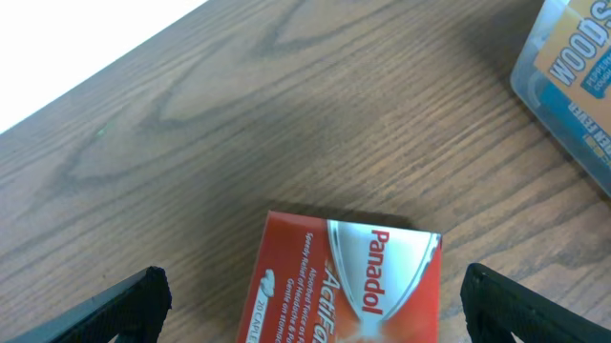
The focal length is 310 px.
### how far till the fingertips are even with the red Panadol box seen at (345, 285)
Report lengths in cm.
3.3

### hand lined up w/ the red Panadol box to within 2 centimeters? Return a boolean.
False

